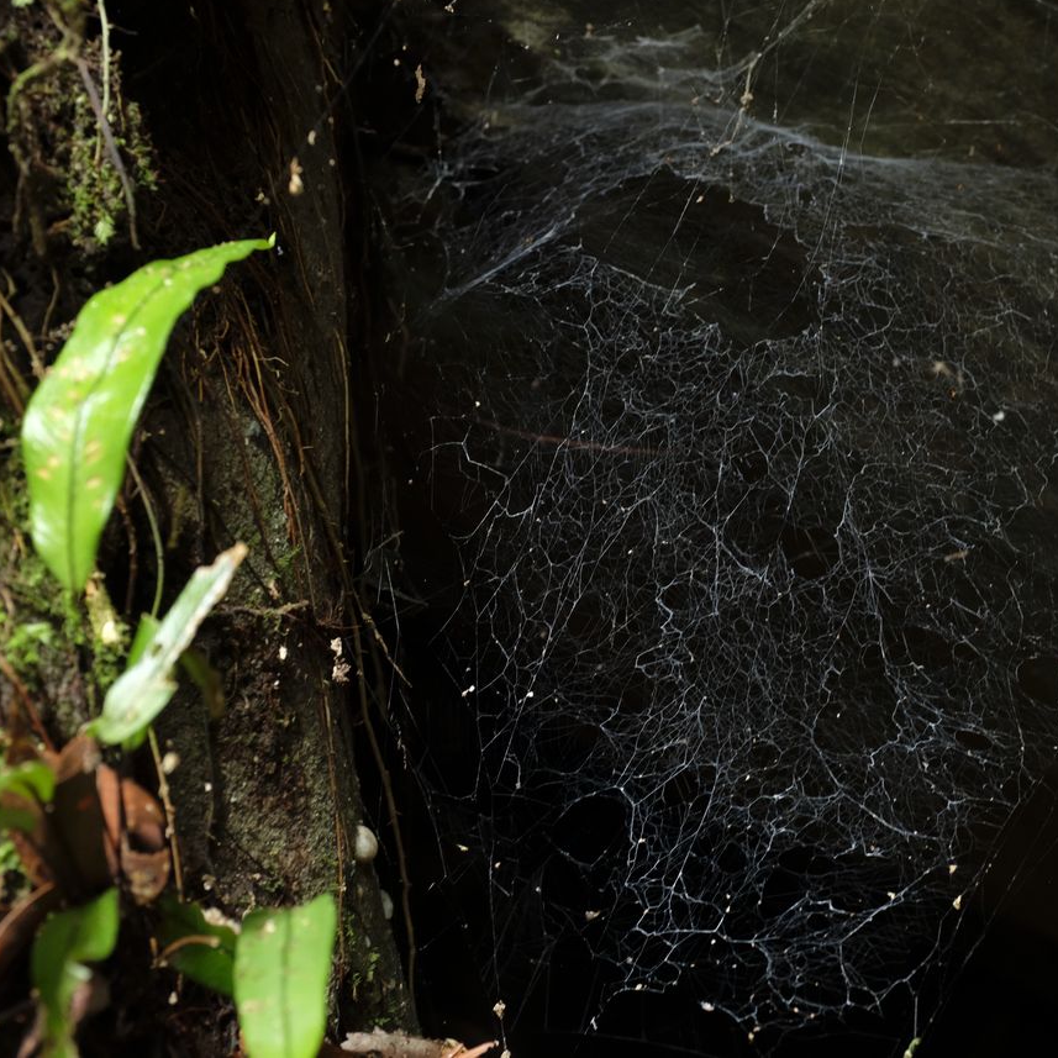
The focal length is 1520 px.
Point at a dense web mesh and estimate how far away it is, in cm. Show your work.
Pixel: (759, 522)
Edges: (751, 64), (751, 1030)
Apparent size = 1030 - 64 = 966 px
Actual size ~ 20.2 cm
Depth = focal length * actual size / apparent size = 1520 * 20.2 / 966 = 31.8 cm
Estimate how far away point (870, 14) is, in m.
0.317
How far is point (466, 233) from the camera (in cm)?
32.7
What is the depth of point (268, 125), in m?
0.261
